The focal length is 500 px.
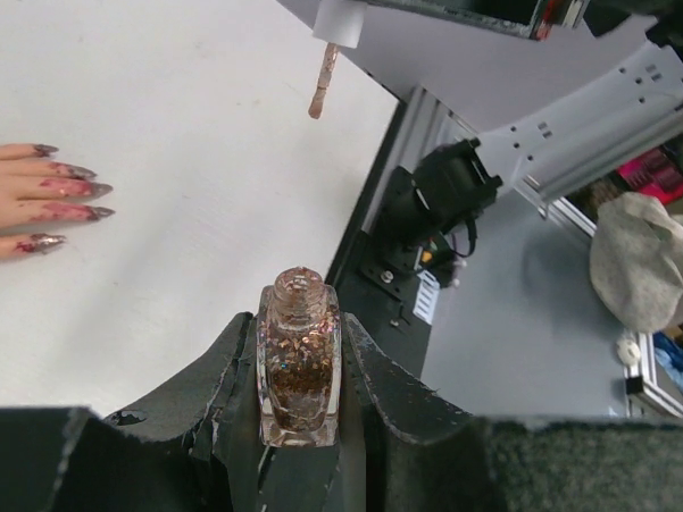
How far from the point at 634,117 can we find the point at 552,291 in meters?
0.350

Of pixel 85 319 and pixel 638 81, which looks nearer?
pixel 85 319

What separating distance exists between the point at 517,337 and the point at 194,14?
0.592 meters

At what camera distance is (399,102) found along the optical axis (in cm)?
76.6

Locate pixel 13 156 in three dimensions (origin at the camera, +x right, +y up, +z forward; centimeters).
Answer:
(-26.0, 7.9, 37.1)

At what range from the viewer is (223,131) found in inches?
21.36

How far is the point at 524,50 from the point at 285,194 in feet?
1.401

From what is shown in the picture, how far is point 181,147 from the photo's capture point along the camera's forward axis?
1.649 feet

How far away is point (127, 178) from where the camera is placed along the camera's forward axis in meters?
0.452

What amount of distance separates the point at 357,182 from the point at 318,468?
0.347 m

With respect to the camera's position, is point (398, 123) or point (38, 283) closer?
point (38, 283)

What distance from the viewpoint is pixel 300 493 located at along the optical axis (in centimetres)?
42.1

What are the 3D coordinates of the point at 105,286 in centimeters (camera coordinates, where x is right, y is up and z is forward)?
(-19.9, -2.6, 40.0)

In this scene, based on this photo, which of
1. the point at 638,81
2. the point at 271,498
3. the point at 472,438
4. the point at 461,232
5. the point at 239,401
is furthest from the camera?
the point at 461,232

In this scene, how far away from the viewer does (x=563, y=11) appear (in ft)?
0.639

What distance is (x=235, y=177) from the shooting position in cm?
52.7

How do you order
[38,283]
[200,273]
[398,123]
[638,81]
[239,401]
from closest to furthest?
[239,401], [38,283], [200,273], [638,81], [398,123]

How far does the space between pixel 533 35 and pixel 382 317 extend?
39.6 centimetres

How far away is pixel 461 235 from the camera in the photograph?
62.6 cm

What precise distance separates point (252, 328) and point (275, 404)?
0.066 feet

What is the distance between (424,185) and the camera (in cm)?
55.1

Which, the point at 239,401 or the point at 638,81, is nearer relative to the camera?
the point at 239,401

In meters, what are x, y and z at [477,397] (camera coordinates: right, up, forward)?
(0.161, -0.169, 0.596)
